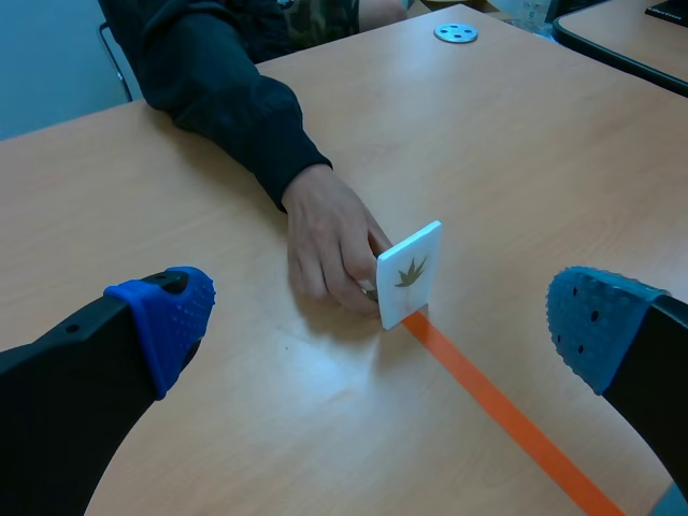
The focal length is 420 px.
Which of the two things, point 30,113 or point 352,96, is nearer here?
point 352,96

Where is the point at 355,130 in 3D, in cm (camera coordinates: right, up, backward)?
(0.9, 16.4, -51.1)

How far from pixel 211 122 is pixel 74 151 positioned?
0.180 metres

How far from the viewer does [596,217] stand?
1.401 feet

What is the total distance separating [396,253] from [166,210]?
0.850 feet

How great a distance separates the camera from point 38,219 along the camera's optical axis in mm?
414

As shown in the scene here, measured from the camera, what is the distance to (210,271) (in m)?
0.378

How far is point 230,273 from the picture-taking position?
37.7cm

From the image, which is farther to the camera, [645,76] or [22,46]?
[22,46]

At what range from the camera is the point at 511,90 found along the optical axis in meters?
0.574

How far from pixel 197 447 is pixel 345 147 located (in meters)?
0.346

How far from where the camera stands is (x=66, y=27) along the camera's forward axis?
780mm

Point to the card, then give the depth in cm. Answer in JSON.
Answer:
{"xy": [411, 274], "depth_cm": 31.5}

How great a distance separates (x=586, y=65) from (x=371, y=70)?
0.323 metres

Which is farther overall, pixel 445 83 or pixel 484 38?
pixel 484 38

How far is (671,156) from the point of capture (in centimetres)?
49.0

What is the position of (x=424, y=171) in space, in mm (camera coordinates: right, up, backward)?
(84, 104, -466)

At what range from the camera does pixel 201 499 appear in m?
0.267
